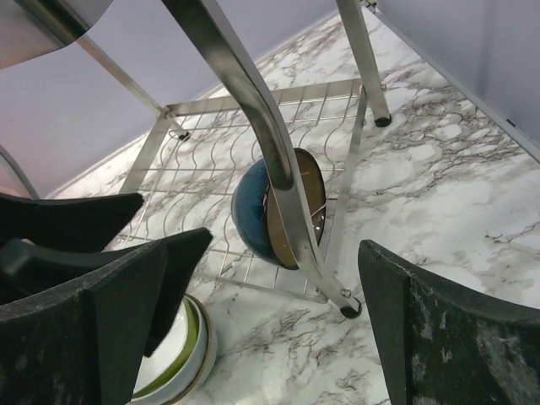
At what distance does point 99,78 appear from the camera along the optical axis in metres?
0.637

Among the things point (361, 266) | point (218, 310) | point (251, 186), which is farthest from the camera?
point (218, 310)

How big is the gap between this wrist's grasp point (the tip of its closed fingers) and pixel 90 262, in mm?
84

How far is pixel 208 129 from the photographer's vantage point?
0.637 meters

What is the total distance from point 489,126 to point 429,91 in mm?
99

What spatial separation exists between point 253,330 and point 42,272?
299mm

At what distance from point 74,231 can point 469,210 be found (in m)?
0.384

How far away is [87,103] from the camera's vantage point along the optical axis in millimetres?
665

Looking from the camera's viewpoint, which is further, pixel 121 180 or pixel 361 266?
pixel 121 180

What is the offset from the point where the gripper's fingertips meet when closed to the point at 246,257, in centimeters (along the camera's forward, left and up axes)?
(30.8, 3.0, -5.3)

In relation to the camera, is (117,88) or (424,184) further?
(117,88)

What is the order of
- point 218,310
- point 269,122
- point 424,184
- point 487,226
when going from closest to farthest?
point 269,122
point 487,226
point 424,184
point 218,310

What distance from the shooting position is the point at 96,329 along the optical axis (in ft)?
0.306

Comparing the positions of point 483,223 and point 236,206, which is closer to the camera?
point 236,206

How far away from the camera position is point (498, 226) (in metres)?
0.339

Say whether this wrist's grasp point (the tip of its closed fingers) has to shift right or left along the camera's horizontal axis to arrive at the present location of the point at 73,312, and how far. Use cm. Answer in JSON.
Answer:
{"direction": "left", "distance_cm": 4.5}

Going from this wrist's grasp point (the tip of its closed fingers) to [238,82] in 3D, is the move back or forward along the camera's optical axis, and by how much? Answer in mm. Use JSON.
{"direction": "forward", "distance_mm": 21}

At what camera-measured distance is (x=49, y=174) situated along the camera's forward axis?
0.762 meters

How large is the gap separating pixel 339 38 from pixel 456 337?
0.630m

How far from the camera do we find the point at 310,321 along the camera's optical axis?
1.238 feet

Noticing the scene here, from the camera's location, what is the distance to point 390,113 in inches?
18.04

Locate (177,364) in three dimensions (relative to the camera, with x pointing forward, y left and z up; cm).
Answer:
(31.4, 9.1, -15.2)

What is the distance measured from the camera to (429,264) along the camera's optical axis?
35.1cm

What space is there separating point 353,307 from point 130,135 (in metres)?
0.631

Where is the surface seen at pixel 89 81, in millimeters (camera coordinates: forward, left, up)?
(636, 355, 240)

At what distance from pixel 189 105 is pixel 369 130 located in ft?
1.049

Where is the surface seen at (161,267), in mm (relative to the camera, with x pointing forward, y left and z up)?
(148, 50, -28)
